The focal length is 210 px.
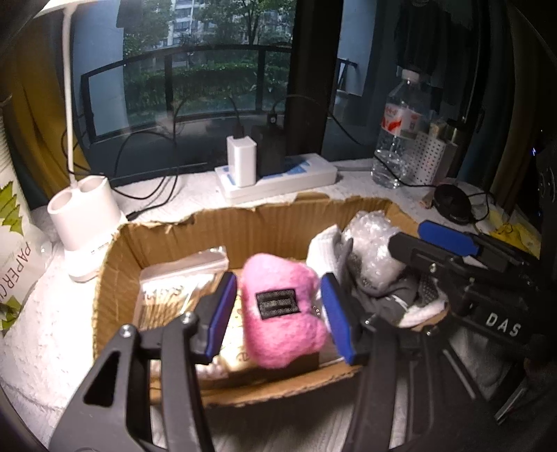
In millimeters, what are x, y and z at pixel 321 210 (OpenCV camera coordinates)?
(39, -12, 186)

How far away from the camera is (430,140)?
0.33 meters

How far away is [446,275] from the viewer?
3.44 inches

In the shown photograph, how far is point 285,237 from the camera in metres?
0.19

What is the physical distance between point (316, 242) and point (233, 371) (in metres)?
0.12

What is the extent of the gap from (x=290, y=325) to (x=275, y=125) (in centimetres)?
24.6

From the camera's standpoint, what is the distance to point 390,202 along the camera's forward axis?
0.659ft

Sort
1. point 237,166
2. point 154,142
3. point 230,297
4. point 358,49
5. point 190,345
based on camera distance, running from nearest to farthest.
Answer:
point 190,345
point 230,297
point 237,166
point 154,142
point 358,49

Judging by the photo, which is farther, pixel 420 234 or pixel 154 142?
pixel 154 142

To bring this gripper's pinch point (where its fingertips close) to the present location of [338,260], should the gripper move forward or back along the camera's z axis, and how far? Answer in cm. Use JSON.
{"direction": "forward", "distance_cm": 2.1}

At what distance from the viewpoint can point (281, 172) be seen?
0.987 ft

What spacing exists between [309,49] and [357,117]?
188.0 centimetres

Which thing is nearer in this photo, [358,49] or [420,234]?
[420,234]

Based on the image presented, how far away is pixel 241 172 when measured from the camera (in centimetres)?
26.0

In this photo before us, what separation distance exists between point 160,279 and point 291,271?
9.4 cm

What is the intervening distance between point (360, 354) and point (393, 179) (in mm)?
365

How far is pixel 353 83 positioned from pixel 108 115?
217.9 centimetres

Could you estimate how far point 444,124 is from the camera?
29.9 centimetres

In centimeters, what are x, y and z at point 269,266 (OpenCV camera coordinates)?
(-0.5, 2.7, 13.4)

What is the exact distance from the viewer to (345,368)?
0.09 metres

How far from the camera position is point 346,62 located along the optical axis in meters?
1.60

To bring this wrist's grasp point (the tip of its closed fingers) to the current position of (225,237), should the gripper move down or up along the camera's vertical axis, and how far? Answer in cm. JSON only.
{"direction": "up", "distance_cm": 2.3}

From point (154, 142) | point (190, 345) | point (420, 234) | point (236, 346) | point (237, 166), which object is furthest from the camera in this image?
point (154, 142)

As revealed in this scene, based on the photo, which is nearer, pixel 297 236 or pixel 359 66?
pixel 297 236

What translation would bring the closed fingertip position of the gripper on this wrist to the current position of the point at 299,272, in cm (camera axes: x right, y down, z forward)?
(1.5, -0.3, 0.6)

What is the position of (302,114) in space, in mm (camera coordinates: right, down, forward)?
(52, -220, 384)

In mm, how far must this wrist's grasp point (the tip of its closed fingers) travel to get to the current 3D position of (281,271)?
6
